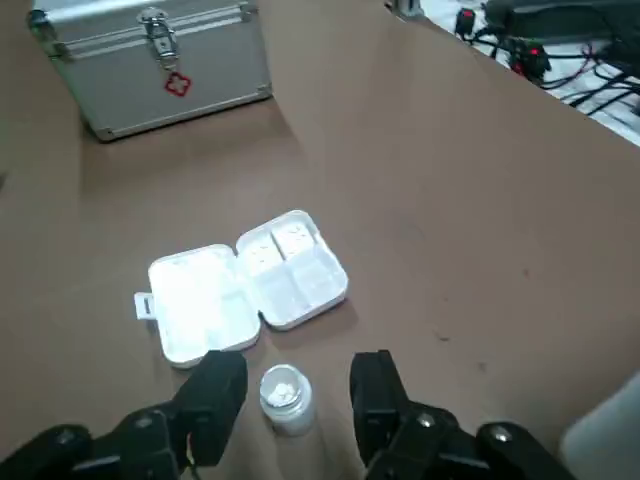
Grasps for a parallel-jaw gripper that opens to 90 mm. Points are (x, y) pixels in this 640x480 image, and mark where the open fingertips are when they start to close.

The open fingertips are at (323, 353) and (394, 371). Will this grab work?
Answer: No

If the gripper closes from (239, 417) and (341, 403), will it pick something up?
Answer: Yes

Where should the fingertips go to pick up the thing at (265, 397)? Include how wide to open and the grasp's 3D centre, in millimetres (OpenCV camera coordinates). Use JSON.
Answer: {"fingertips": [[252, 423], [326, 386]], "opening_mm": 53, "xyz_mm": [-22, 106, 256]}

